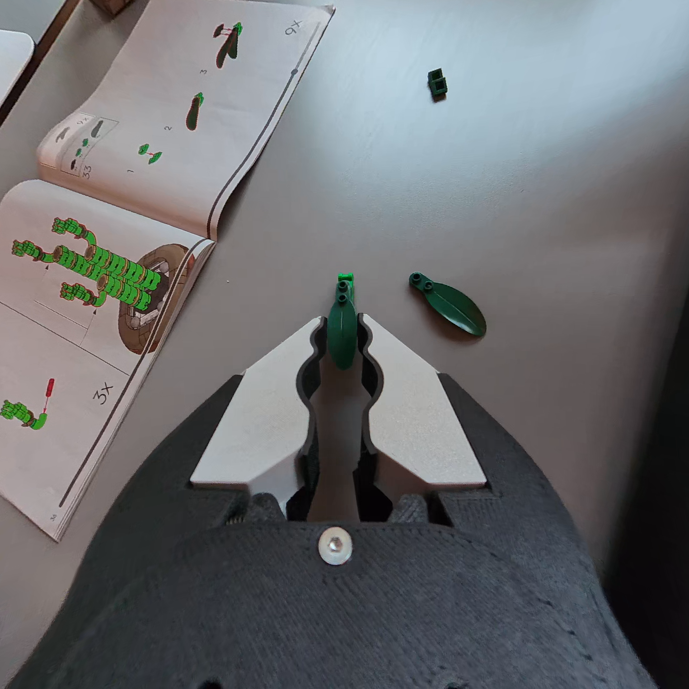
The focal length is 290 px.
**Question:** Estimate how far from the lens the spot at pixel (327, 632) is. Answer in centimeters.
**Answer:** It's roughly 4.1 cm from the lens.

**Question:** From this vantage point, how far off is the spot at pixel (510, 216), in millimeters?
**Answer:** That's 155 mm.

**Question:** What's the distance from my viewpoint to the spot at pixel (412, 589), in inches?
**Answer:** 1.8 in, roughly.

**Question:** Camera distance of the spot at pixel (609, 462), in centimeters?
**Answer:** 12.4 cm.

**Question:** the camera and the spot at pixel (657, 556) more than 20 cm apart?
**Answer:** no

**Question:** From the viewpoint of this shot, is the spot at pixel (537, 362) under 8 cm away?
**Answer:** no

